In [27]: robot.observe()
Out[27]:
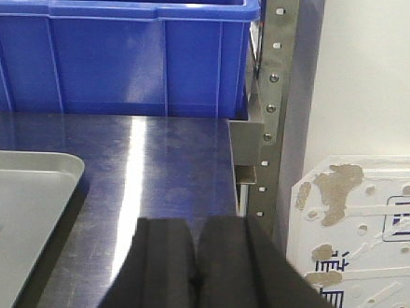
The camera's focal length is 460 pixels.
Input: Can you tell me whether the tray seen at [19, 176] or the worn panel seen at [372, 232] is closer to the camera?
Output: The tray
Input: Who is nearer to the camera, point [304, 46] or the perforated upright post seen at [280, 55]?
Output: The perforated upright post seen at [280, 55]
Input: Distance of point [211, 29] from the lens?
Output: ~0.521 meters
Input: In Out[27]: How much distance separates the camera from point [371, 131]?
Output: ~0.813 meters
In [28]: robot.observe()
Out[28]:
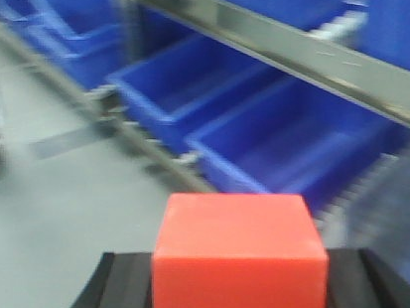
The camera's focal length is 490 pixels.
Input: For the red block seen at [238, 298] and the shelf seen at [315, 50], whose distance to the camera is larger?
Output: The shelf
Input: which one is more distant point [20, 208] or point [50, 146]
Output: Point [50, 146]
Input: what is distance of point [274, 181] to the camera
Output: ~1.445 meters
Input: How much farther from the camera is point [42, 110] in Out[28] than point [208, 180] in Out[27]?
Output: 1.752 meters
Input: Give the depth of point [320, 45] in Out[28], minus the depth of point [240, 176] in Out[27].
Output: 0.234 meters
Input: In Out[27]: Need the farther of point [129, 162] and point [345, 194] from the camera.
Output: Point [345, 194]
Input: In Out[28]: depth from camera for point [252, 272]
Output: ~0.093 meters
